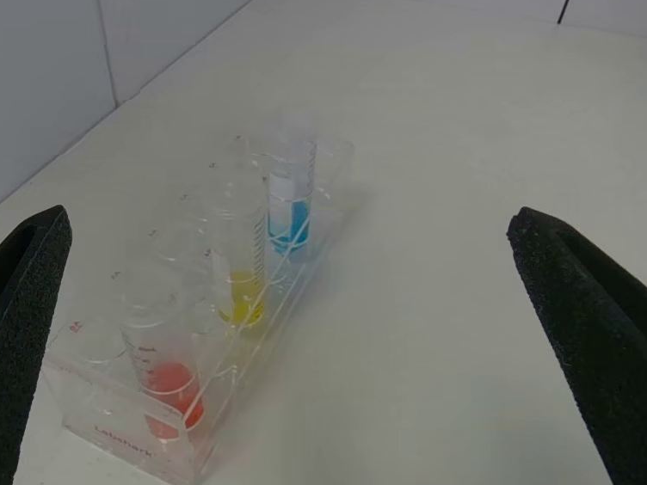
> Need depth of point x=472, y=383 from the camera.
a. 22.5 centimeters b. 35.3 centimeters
b
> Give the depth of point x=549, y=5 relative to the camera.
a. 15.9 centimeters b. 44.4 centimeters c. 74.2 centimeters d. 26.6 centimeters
c
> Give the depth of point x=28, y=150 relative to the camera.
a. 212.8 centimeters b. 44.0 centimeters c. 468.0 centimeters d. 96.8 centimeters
b
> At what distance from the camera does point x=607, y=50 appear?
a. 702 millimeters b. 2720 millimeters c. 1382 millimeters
a
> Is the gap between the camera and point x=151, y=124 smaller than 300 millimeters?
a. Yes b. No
b
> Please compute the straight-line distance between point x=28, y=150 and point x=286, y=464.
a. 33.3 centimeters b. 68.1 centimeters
a
